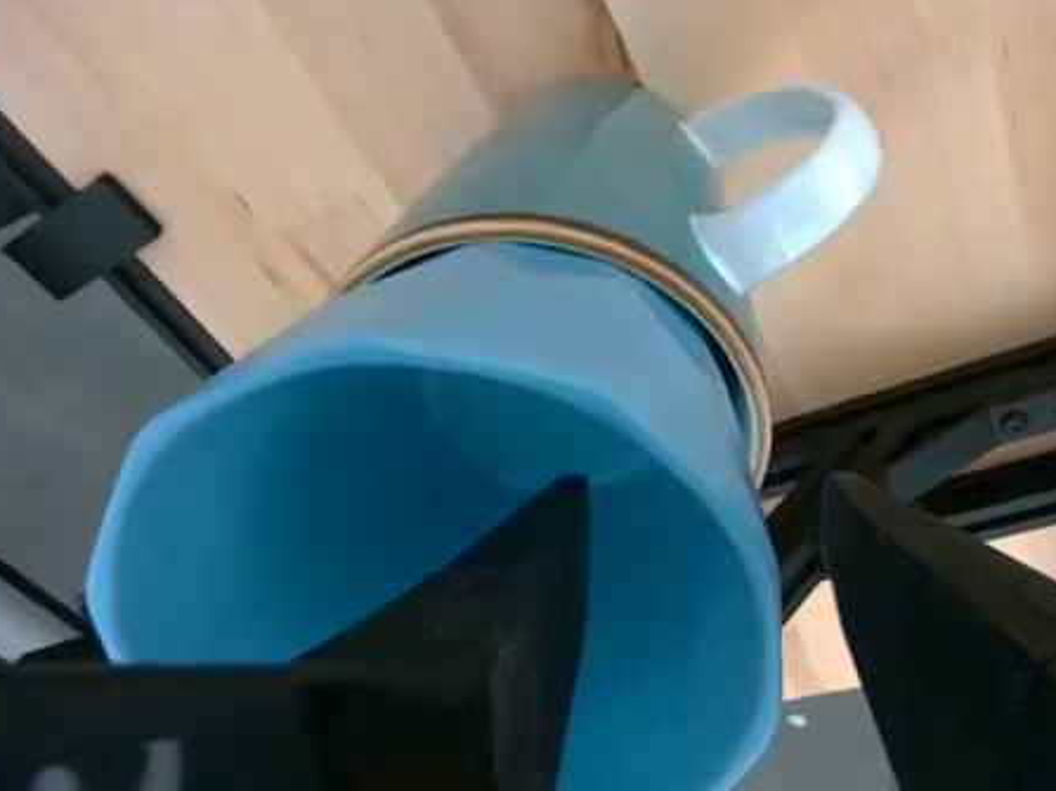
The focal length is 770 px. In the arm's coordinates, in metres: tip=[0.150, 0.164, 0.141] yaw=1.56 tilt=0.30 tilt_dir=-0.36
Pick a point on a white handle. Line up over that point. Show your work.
White handle: at (773, 227)
Spot straight below the gripper: (723, 371)
Offset right in the image ≈ 0.008 m
Offset up in the image ≈ 0.018 m
Image right, in the arm's axes = (cos(yaw), sin(yaw)) = (cos(1.56), sin(1.56)) = (0.011, 1.000)
Image up, in the arm's axes = (-sin(yaw), cos(yaw)) = (-1.000, 0.011)
Move = offset right * image right + offset up * image up = 0.008 * (0.011, 1.000) + 0.018 * (-1.000, 0.011) = (-0.018, 0.008) m
Goal = tip + move = (0.150, 0.164) + (-0.018, 0.008) = (0.132, 0.172) m
Distance to move = sqrt((-0.018)^2 + 0.008^2) = 0.01970 m
Lined up already (within 0.02 m)? 0.01970 < 0.02, so yes
